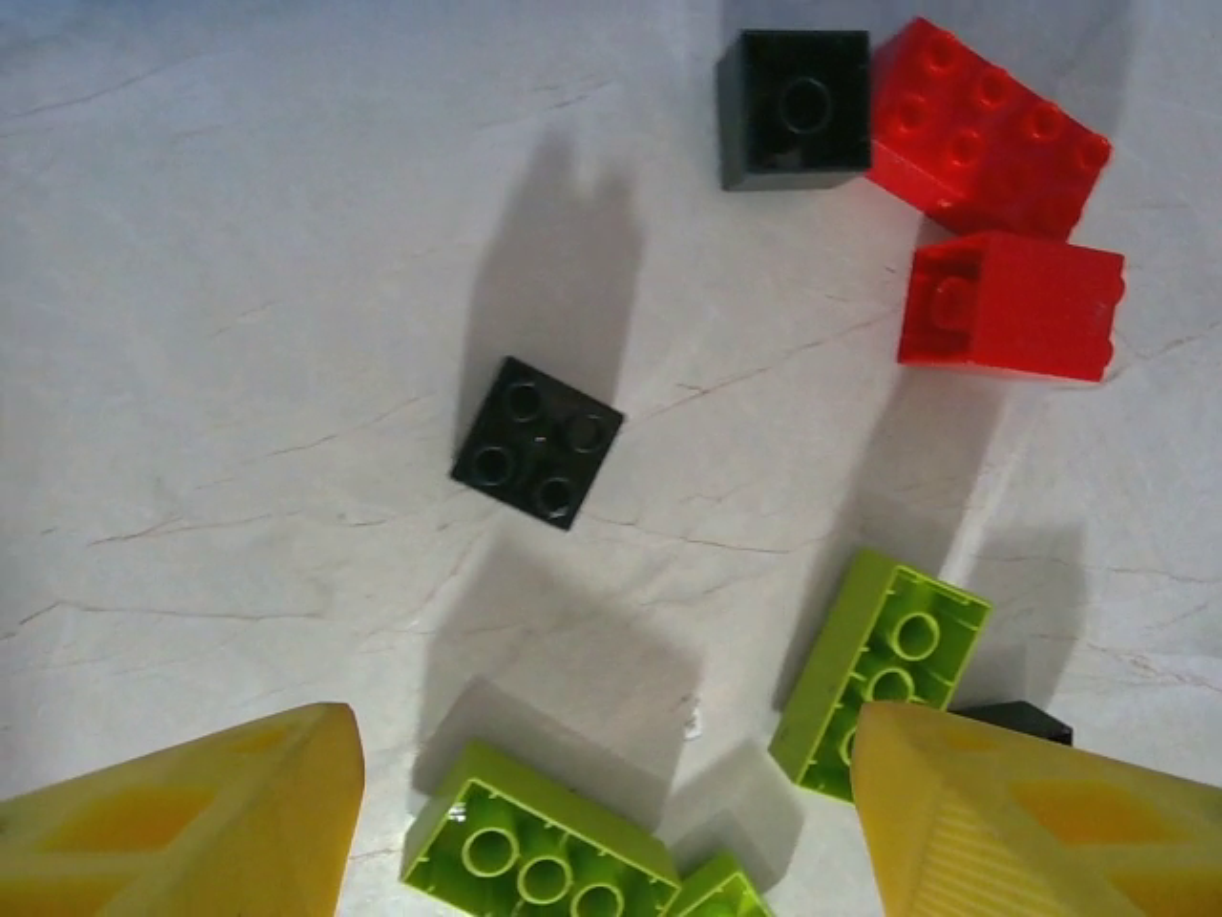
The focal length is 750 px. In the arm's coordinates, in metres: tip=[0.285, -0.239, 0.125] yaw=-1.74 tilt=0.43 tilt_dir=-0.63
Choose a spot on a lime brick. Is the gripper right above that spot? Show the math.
Lime brick: at (535, 851)
Spot straight below the gripper: (521, 567)
Gap right in the image ≈ 0.000 m
Gap up in the image ≈ -0.068 m
Image right, in the arm's axes = (cos(yaw), sin(yaw)) = (cos(-1.74), sin(-1.74)) = (-0.168, -0.986)
Image up, in the arm's axes = (-sin(yaw), cos(yaw)) = (0.986, -0.168)
Move = gap right · image right + gap up · image up = 0.000 · (-0.168, -0.986) + (-0.068) · (0.986, -0.168) = (-0.067, 0.011) m
New position = tip + move = (0.285, -0.239) + (-0.067, 0.011) = (0.218, -0.228) m
Distance to move = √((-0.067)² + 0.011²) = 0.068 m
Lined up (within 0.02 m)? 0.068 ≥ 0.02, so no
